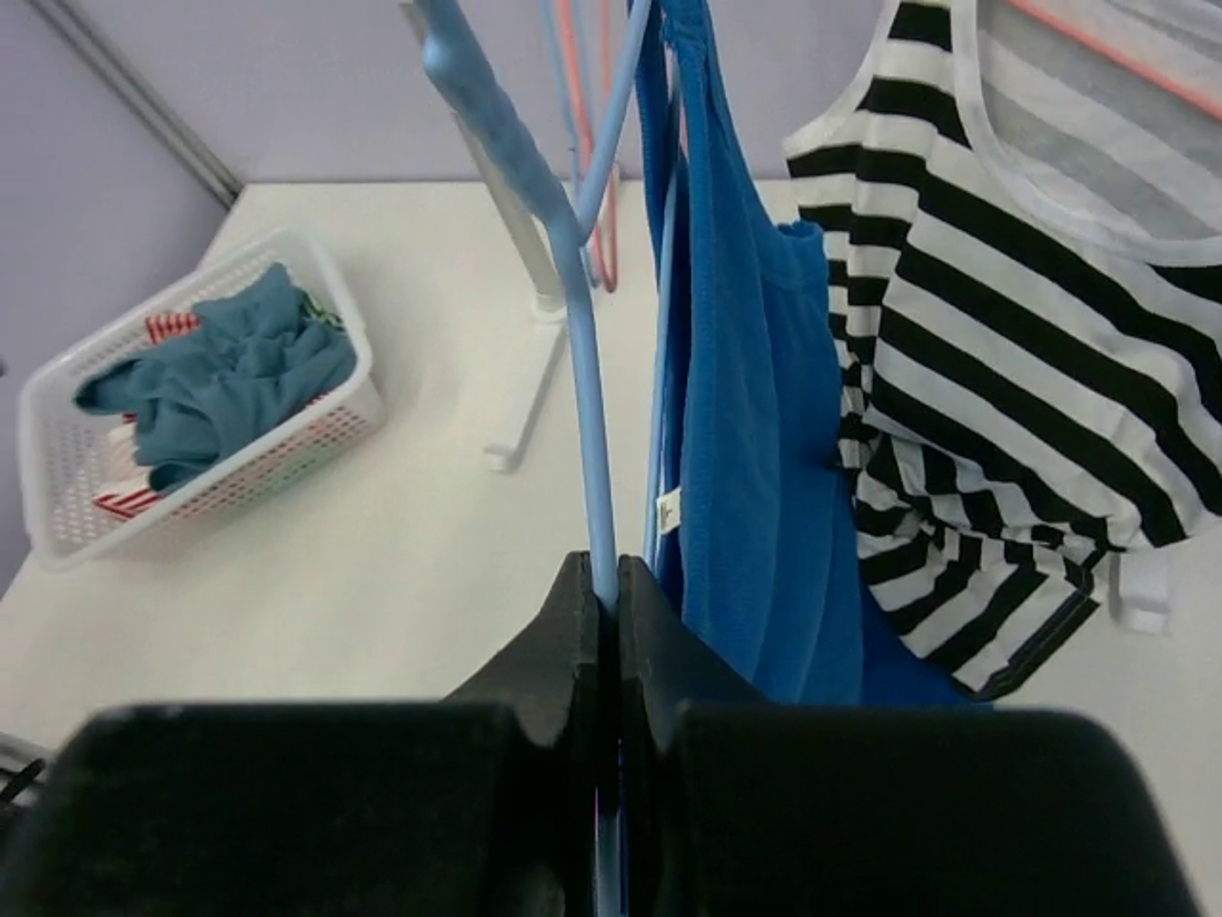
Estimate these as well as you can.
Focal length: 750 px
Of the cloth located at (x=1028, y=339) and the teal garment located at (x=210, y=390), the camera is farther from the teal garment.
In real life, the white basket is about 35 centimetres long.
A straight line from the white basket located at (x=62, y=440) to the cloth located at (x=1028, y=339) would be 85 centimetres long.
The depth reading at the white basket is 74 centimetres.
